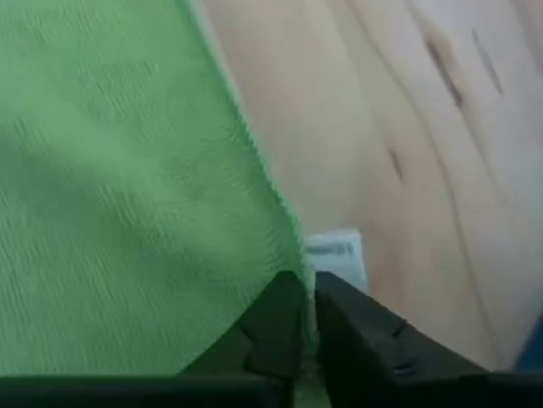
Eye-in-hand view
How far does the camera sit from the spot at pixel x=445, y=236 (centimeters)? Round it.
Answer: 15 centimeters
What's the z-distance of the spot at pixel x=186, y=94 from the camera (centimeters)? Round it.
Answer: 14 centimeters
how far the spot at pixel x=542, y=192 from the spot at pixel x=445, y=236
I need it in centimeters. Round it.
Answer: 5 centimeters
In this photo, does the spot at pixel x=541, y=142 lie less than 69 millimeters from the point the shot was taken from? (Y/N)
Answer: N
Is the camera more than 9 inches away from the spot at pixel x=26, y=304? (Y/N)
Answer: N
